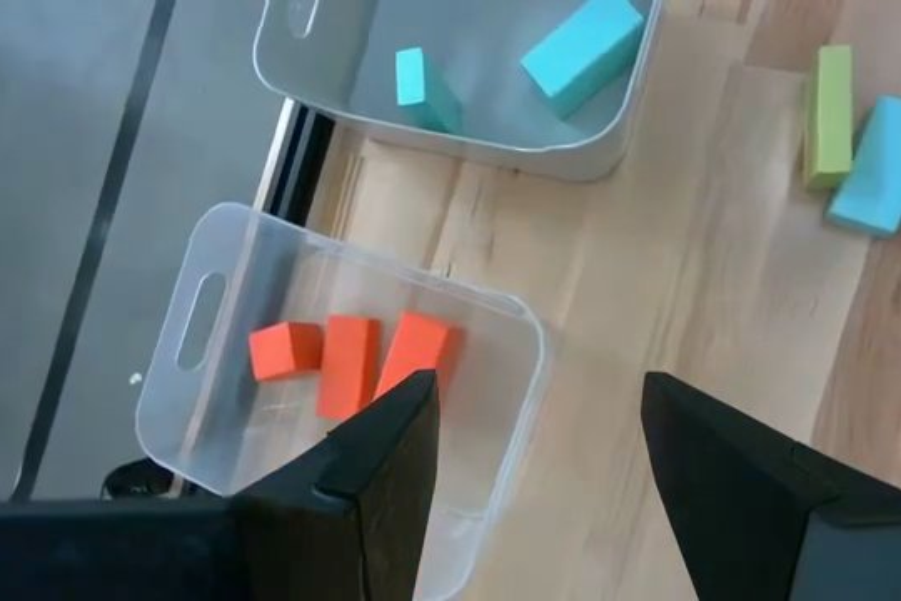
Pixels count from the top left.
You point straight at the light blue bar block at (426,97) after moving 5.1 centimetres to the left and 6.1 centimetres up.
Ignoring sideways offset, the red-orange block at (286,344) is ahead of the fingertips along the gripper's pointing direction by 19.1 centimetres.
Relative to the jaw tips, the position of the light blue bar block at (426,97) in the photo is higher.
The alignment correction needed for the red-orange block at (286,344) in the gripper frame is 13.9 centimetres to the left and 7.4 centimetres down.
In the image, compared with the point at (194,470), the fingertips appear higher.
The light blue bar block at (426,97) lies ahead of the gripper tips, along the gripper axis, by 19.8 centimetres.
